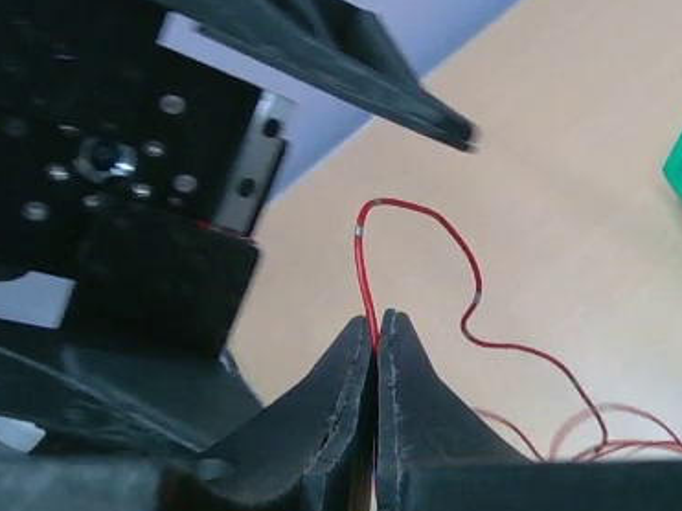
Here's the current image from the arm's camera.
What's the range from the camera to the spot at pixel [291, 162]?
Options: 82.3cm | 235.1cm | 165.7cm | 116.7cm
82.3cm

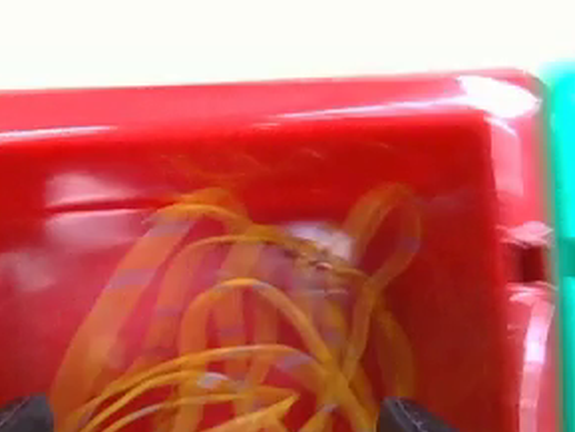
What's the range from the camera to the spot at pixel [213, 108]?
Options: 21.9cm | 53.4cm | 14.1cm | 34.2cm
14.1cm

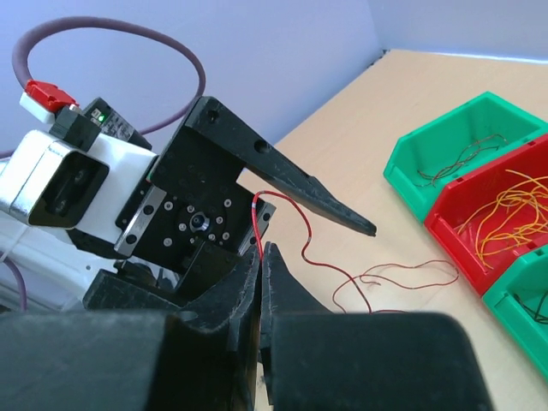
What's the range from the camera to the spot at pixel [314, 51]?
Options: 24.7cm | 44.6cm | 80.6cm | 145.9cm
80.6cm

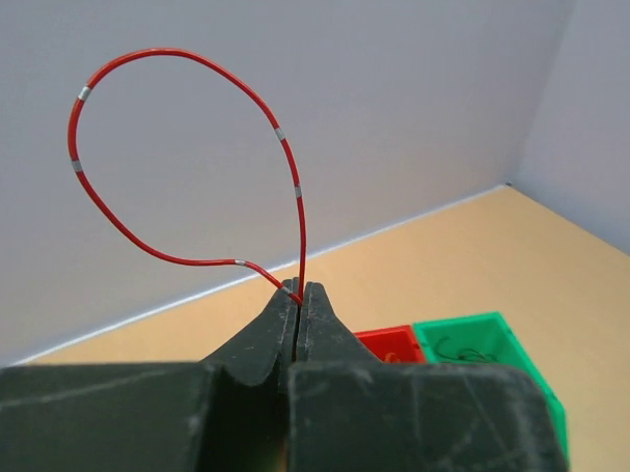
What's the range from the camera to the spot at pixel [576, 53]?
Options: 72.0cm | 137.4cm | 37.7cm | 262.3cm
72.0cm

